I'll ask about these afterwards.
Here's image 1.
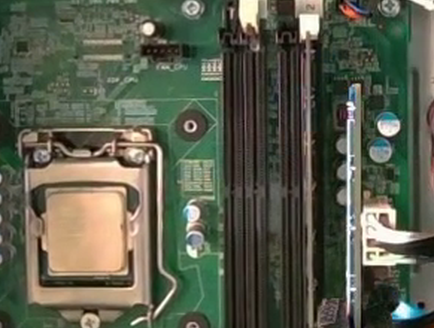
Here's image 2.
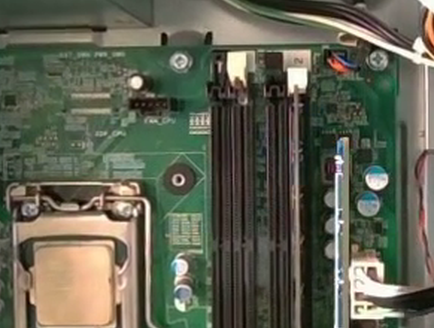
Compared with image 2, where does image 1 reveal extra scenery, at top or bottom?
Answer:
bottom
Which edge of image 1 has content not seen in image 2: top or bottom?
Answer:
bottom
